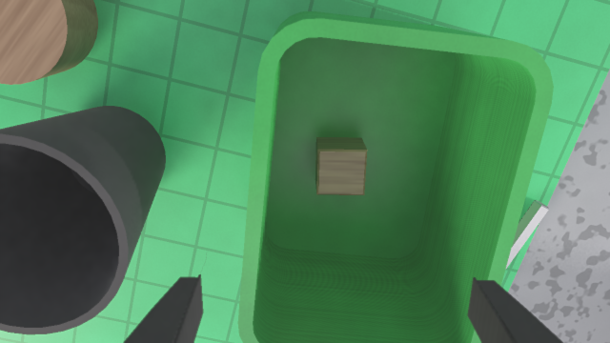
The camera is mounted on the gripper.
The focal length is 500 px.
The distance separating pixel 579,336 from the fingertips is 25 cm.
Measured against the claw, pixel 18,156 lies left.
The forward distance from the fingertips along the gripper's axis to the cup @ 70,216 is 11 cm.
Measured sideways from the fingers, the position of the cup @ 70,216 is 12 cm to the left.
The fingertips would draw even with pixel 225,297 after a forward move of 14 cm.
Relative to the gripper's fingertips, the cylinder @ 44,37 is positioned 12 cm to the left, 6 cm up and 10 cm forward.
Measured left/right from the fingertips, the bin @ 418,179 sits 5 cm to the right.
